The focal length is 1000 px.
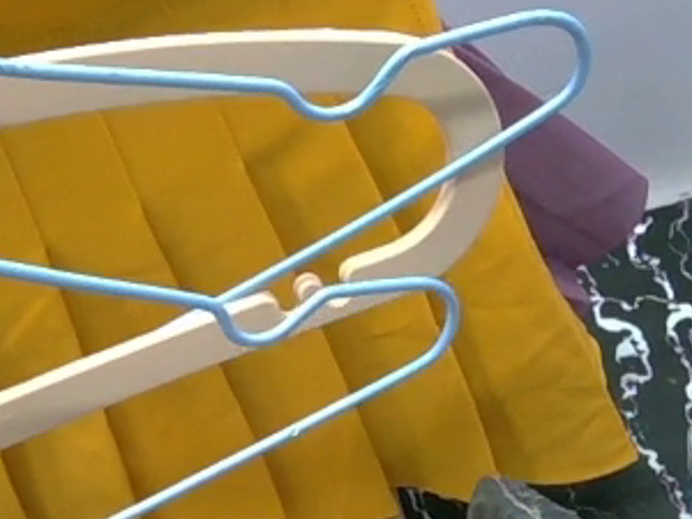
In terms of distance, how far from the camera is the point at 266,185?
0.456 metres

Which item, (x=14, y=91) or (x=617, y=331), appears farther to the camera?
(x=617, y=331)

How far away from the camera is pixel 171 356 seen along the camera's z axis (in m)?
0.301

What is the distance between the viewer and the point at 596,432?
1.828ft

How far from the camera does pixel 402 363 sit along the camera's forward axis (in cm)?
52.1

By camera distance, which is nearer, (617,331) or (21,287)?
(21,287)

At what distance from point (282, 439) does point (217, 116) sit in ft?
0.537

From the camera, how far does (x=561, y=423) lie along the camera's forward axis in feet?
1.821

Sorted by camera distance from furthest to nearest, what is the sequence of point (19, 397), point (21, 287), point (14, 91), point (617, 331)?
1. point (617, 331)
2. point (21, 287)
3. point (19, 397)
4. point (14, 91)

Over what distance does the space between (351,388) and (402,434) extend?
0.176 feet

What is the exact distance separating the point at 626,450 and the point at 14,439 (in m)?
0.374

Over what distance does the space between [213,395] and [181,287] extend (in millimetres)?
78

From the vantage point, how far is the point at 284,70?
270mm

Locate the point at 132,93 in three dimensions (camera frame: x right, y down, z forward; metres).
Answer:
(-0.054, -0.042, 0.254)

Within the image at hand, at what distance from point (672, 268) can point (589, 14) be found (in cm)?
19.5

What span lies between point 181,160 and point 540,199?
22.2 cm

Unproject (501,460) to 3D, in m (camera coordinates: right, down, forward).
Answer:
(0.087, 0.114, 0.570)

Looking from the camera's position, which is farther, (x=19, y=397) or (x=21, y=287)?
(x=21, y=287)

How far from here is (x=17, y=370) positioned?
460 millimetres

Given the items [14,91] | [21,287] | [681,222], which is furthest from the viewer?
[681,222]

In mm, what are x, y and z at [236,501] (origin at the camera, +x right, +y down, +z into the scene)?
(-63, 139, 559)

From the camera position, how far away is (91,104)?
0.823ft

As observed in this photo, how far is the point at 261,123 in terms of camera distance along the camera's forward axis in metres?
0.440
